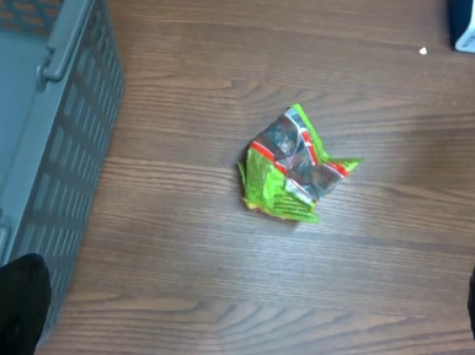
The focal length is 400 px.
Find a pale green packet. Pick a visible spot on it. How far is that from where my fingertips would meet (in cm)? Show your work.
Where the fingertips would meet: at (251, 277), depth ≈ 9.5 cm
Pale green packet: at (292, 172), depth ≈ 48.2 cm
Forward = object depth − fingertip depth = 48.2 − 9.5 = 38.7 cm
Right of the fingertips ≈ 4.6 cm
Down from the fingertips ≈ 1.0 cm
Total distance = √(forward² + right² + down²) = √(38.7² + 4.6² + 1.0²) = 39.0 cm
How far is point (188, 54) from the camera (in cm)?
56.1
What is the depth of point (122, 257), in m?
0.479
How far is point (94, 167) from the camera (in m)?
0.438
